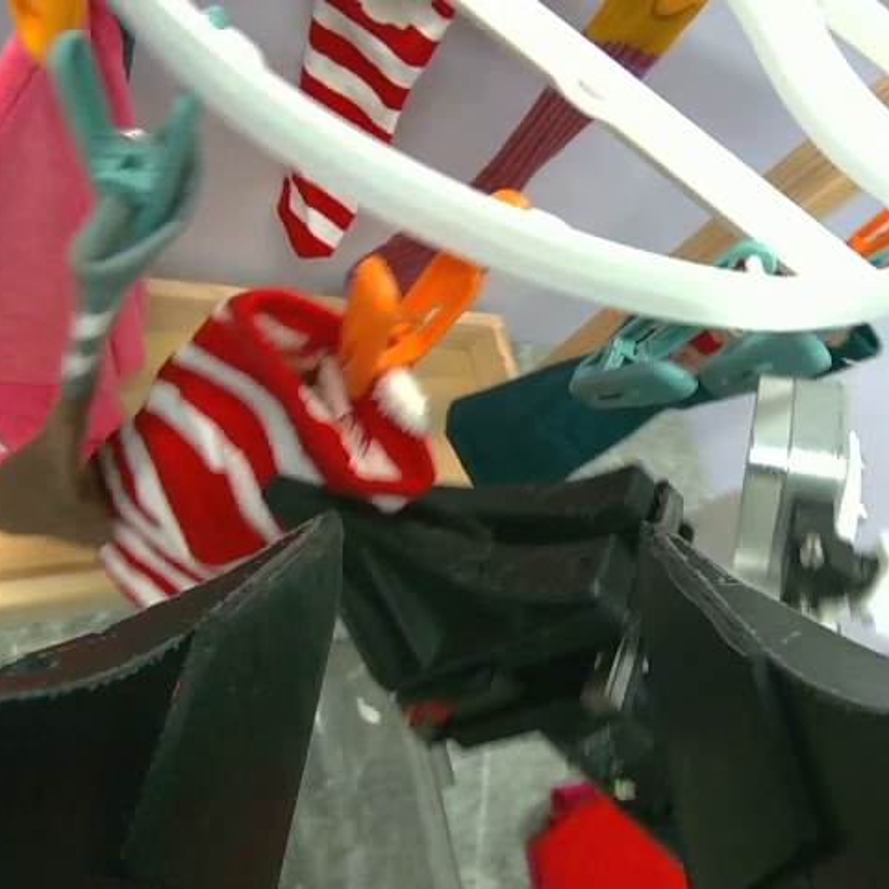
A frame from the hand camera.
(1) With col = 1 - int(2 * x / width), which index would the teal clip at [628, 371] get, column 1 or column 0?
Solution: Column 0
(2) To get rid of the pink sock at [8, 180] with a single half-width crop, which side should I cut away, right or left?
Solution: Left
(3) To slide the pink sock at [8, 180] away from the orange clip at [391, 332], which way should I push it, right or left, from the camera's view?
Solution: Left
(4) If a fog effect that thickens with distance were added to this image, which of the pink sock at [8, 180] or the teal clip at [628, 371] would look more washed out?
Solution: The pink sock
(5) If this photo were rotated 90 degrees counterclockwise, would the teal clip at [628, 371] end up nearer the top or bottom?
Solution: Top
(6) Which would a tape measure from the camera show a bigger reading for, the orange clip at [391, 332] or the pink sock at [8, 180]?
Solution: The pink sock
